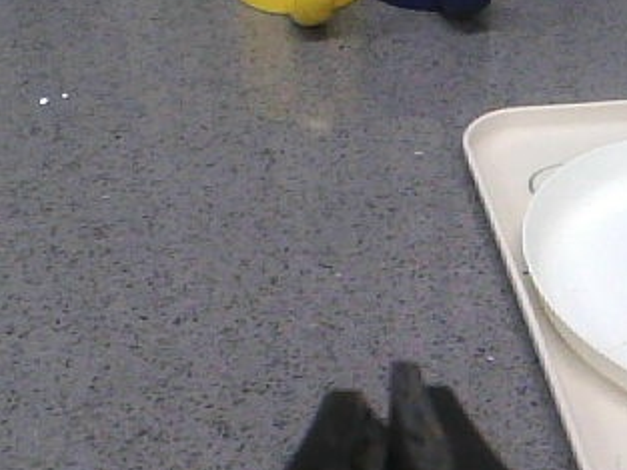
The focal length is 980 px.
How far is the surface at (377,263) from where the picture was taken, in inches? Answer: It's about 16.7 in away.
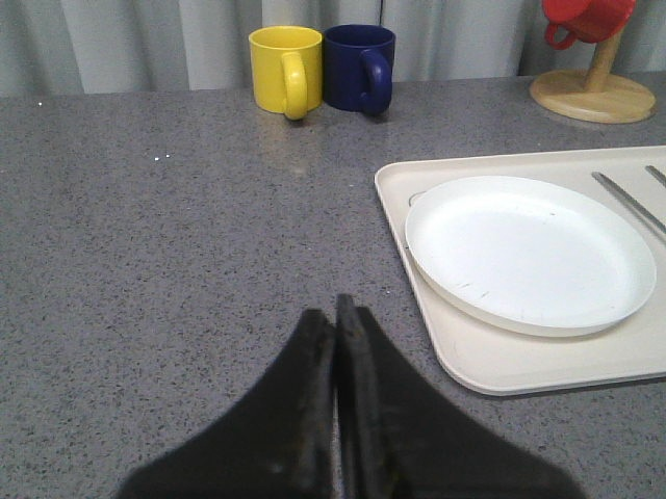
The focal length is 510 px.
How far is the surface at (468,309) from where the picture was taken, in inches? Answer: It's about 14.0 in away.
